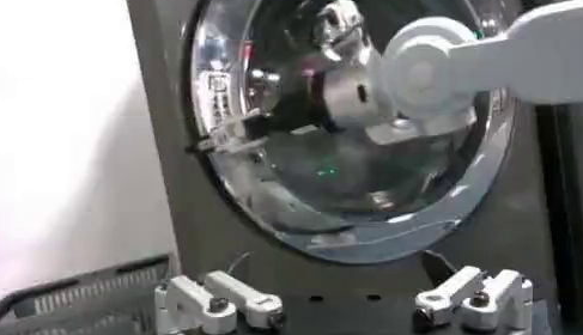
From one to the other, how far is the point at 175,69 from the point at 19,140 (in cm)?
113.8

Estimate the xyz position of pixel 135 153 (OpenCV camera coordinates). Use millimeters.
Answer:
(-581, -52, 1533)

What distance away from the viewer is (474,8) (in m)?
0.643

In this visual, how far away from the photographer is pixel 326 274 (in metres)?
0.651

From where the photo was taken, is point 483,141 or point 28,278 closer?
point 483,141

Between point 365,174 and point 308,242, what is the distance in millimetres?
151

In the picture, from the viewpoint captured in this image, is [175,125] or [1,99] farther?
[1,99]

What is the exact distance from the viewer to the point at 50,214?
1.475 meters

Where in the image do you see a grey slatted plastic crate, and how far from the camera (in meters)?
(70, 316), 0.901 meters

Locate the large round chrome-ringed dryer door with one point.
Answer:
[351,237]

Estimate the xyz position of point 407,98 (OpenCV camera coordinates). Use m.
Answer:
(0.104, -0.062, 0.347)

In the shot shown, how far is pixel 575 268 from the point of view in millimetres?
782

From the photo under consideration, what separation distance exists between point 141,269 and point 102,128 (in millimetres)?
608

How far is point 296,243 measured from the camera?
0.606 metres

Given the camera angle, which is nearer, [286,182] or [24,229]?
[286,182]

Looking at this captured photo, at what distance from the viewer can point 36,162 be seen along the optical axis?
57.61 inches

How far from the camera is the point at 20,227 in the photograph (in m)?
1.456

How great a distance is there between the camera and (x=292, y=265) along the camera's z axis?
2.105 ft

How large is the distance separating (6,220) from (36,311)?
487 millimetres
